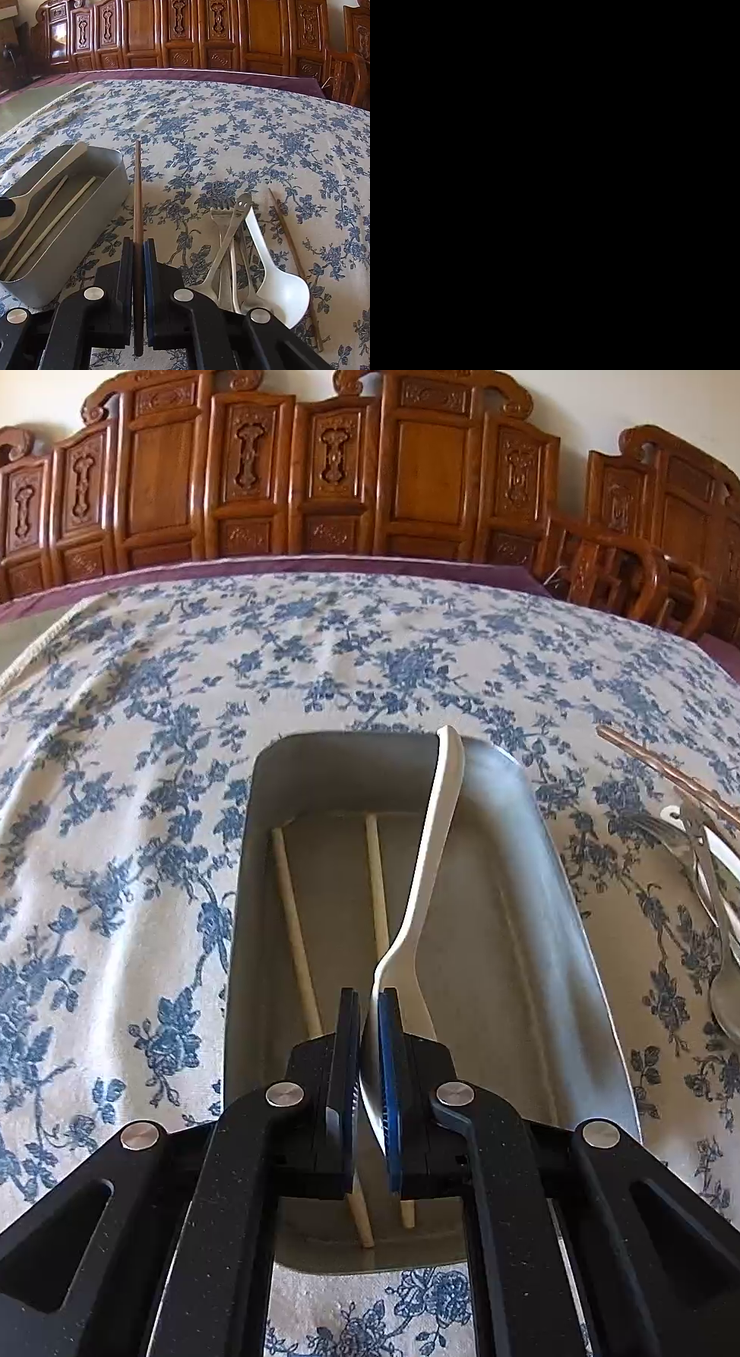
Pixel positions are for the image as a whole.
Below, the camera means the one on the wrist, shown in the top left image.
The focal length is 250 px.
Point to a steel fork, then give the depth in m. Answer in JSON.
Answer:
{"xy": [221, 231], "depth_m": 0.268}

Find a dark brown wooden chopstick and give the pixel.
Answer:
[138, 188]

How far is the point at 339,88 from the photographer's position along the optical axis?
0.789m

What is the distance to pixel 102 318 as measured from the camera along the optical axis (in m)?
0.066

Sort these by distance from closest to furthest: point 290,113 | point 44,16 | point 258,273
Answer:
point 258,273 < point 290,113 < point 44,16

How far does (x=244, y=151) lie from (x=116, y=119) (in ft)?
0.928

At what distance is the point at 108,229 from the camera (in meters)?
0.273

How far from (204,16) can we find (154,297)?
1404 mm

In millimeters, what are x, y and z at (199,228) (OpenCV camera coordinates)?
(17, 48, 273)

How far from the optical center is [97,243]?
0.843ft

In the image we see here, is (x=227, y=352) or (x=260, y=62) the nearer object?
(x=227, y=352)

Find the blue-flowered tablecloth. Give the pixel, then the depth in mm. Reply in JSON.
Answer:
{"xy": [319, 164], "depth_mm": 358}

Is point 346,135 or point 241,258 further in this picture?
point 346,135

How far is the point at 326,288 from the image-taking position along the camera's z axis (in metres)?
0.204

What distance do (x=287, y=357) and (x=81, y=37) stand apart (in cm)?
185.6

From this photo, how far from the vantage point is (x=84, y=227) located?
0.231 m

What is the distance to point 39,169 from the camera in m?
0.293

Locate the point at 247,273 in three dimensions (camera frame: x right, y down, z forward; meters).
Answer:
(0.064, 0.084, 0.224)

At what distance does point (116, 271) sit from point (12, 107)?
908 mm

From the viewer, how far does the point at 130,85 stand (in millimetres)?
704

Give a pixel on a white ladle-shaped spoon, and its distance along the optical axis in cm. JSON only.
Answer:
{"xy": [279, 283], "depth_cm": 19.9}
